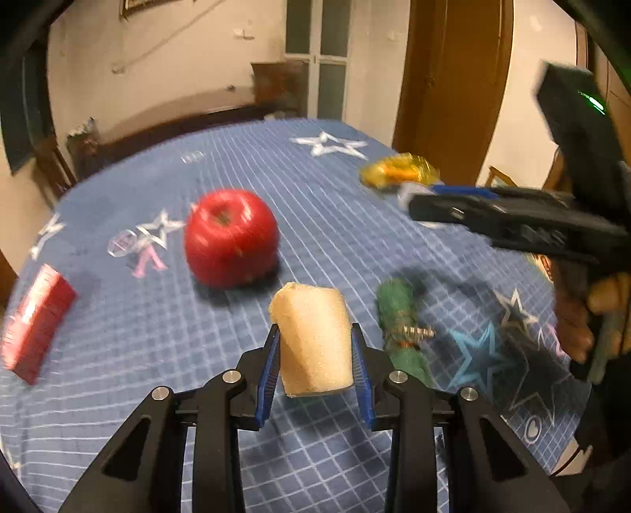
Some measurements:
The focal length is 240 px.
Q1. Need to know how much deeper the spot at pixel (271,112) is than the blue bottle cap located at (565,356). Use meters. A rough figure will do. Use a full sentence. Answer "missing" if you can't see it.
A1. missing

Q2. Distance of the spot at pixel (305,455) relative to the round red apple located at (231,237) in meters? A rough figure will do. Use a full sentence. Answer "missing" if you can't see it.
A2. The spot at pixel (305,455) lies at a distance from the round red apple located at (231,237) of about 0.15 m.

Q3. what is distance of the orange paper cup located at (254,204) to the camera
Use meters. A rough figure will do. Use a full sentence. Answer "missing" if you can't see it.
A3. missing

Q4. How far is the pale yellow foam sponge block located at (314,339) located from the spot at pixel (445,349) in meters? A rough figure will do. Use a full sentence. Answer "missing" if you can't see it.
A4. As the crow flies, the pale yellow foam sponge block located at (314,339) to the spot at pixel (445,349) is 0.13 m.

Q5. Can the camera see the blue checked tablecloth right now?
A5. Yes

